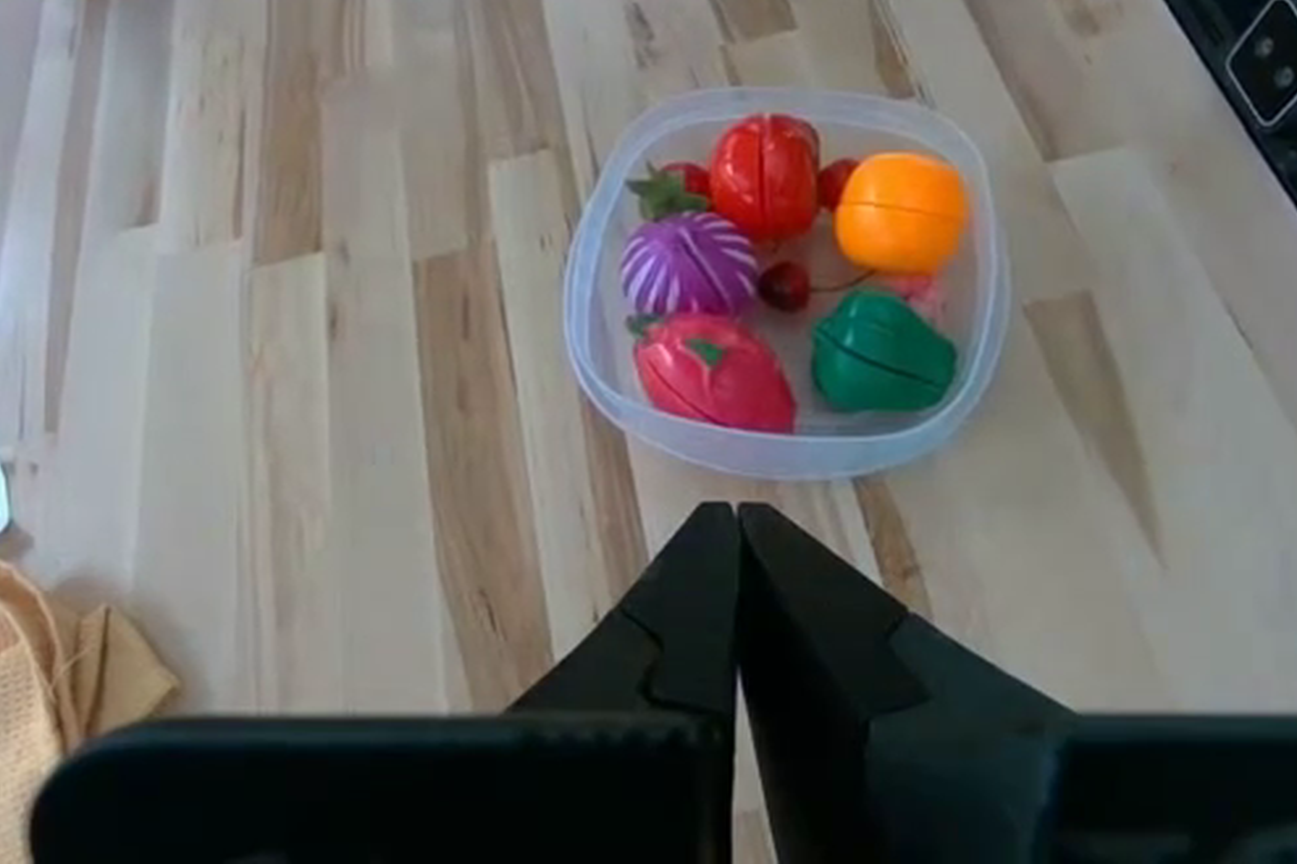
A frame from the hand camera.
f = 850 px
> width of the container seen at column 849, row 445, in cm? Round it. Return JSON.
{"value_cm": 20}
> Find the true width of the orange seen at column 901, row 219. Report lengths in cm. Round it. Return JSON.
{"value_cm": 5}
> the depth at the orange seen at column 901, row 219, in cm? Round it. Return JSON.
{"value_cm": 34}
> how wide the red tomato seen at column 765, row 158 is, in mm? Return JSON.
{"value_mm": 43}
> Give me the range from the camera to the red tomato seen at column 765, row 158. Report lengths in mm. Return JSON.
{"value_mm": 354}
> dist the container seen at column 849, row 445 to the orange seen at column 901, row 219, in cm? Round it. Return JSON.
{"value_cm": 9}
